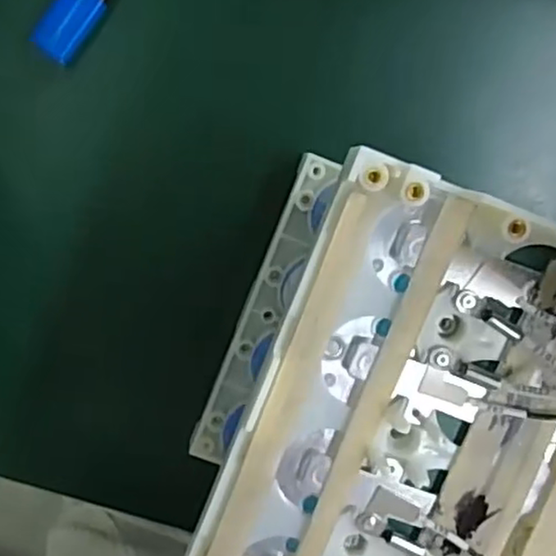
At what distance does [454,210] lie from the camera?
215mm

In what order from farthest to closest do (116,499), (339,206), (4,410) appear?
(116,499)
(4,410)
(339,206)

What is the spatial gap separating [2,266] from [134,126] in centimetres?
14.2

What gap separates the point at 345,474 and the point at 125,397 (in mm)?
266

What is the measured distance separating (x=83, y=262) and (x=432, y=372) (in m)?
0.286

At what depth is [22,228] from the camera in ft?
1.332

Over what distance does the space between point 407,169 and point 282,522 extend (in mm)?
129

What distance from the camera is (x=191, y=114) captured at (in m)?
0.499

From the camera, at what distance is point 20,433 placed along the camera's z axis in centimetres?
40.2

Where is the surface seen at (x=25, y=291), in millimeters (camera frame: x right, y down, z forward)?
(-161, 8, 409)

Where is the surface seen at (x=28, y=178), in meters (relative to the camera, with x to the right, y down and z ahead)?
(-0.158, -0.063, 0.405)

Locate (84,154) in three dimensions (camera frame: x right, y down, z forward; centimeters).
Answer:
(-13.3, -8.5, 44.2)

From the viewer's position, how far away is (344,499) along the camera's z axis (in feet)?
0.761

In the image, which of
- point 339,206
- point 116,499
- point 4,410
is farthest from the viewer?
point 116,499

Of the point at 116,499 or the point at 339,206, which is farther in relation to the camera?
the point at 116,499

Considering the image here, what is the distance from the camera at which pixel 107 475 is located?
44.2 cm

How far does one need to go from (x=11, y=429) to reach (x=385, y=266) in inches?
11.16

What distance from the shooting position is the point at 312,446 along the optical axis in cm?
23.0

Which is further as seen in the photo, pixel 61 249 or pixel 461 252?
pixel 61 249

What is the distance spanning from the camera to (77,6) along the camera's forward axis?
0.321m

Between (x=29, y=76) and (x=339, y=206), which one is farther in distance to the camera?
(x=29, y=76)

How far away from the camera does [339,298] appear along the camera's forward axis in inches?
8.54
